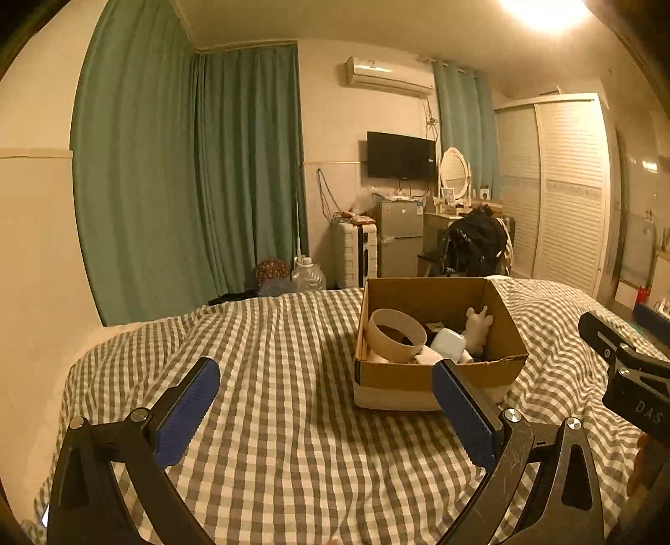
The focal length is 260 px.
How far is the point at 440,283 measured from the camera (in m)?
0.398

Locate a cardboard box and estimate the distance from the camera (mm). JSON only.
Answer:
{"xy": [405, 376], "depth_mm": 263}

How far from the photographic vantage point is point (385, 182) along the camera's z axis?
2.211m

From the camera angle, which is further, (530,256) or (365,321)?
(530,256)

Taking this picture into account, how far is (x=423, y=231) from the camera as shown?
2.156m

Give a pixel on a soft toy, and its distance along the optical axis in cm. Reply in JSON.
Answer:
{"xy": [478, 329], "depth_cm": 35.8}

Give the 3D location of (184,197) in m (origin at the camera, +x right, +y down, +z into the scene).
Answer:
(-1.024, -0.658, 1.610)

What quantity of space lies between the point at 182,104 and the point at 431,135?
2.298 meters

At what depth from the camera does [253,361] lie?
32.7 centimetres

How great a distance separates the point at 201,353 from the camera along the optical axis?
298 mm

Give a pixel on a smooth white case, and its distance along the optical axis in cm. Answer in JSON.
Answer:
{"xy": [448, 344], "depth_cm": 33.1}

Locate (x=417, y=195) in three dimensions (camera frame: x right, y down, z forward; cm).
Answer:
(90.4, -89.3, 229.4)

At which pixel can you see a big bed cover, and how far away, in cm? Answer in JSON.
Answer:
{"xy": [272, 419], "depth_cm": 25.3}

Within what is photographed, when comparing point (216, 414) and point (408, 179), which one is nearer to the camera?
point (216, 414)

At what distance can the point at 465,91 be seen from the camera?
6.362 feet

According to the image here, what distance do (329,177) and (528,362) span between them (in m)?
2.147

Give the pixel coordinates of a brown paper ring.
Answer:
(396,336)

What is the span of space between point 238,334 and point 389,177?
87.91 inches

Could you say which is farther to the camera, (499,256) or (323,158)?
(323,158)

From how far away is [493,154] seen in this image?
223.7cm

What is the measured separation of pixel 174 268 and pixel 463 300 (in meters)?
1.488

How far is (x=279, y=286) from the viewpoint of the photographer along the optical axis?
1.931m
